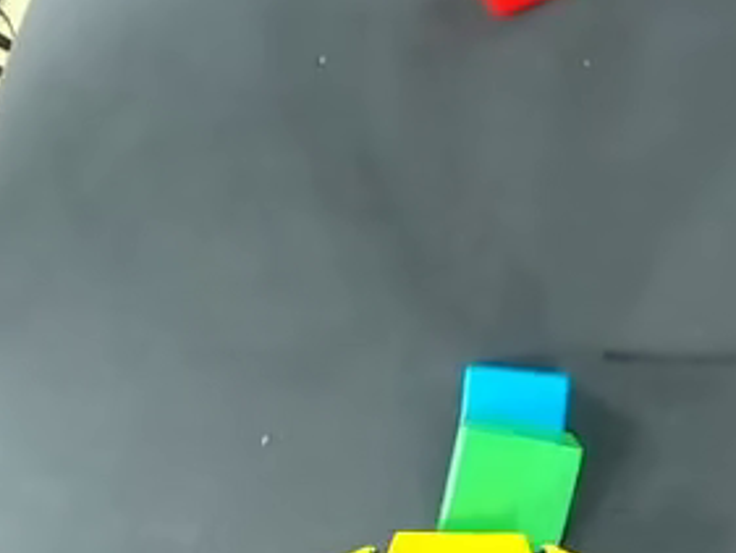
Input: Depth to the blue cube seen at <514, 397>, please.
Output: 14.7 centimetres
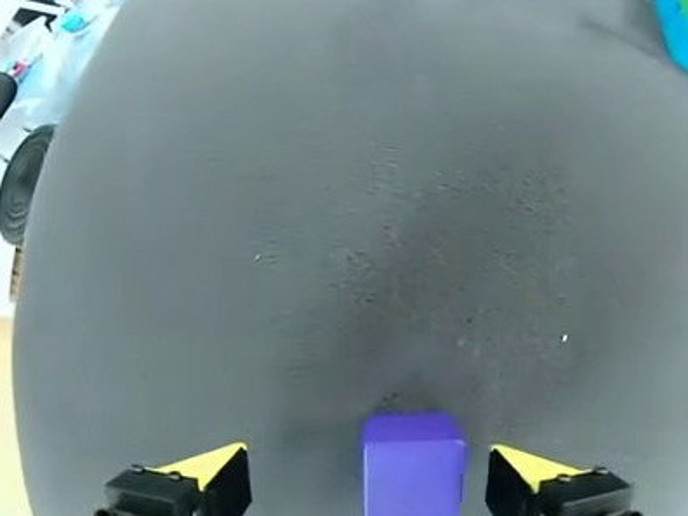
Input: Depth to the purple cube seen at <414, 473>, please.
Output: 8.7 centimetres
